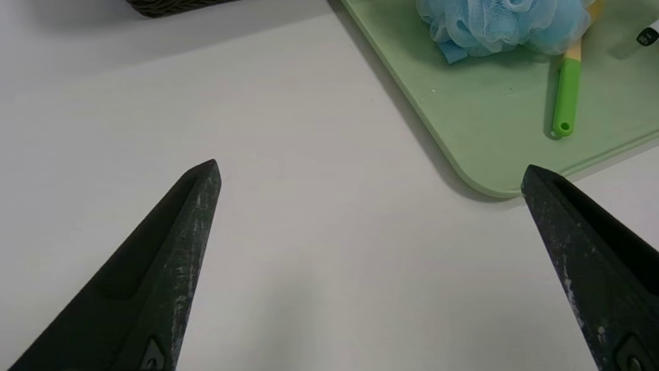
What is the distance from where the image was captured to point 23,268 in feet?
0.793

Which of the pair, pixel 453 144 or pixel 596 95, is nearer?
pixel 453 144

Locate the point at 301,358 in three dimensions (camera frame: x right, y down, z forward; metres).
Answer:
(-0.015, 0.093, 0.219)

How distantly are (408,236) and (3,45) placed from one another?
35.5 centimetres

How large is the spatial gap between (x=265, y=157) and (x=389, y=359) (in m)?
0.152

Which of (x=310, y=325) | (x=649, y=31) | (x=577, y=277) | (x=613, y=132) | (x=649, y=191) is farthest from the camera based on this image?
(x=649, y=31)

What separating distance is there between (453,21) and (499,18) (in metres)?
0.033

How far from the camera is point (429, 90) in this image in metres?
0.316

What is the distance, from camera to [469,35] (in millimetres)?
307

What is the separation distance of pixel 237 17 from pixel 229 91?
86 millimetres

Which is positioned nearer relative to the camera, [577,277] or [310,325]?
[577,277]

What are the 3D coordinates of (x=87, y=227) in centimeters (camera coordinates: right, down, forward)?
(-15.1, 2.6, 25.6)

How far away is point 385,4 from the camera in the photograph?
367 millimetres

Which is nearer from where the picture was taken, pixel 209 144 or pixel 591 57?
pixel 209 144

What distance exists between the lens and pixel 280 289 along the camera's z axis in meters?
0.238

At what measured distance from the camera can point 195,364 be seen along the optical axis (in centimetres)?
21.7

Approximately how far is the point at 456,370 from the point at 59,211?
0.846 feet

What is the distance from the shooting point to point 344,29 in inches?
13.89

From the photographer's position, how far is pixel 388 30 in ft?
1.145

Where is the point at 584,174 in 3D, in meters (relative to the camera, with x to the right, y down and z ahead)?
(0.181, -0.008, 0.284)

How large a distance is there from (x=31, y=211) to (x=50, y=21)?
0.187 m

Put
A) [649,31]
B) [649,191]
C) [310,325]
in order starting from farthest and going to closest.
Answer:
1. [649,31]
2. [649,191]
3. [310,325]

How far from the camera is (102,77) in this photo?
0.318 meters
